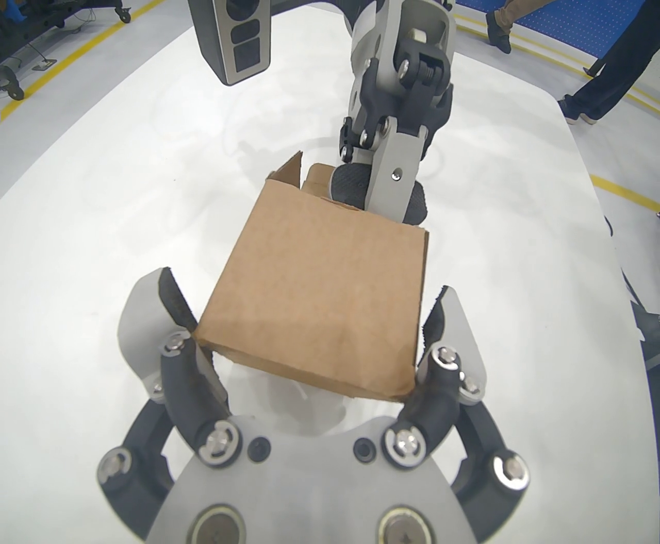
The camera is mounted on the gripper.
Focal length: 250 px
nearer item, the point at (493, 428) vs the point at (147, 128)	the point at (493, 428)
which farther the point at (383, 89) or the point at (168, 153)	the point at (168, 153)
distance between the point at (276, 262) and the point at (62, 314)	16 centimetres
the point at (62, 314) vs the point at (276, 262) farther	the point at (62, 314)
range the point at (147, 128) to the point at (493, 428)	33 centimetres
the point at (365, 24) depth value	13 centimetres
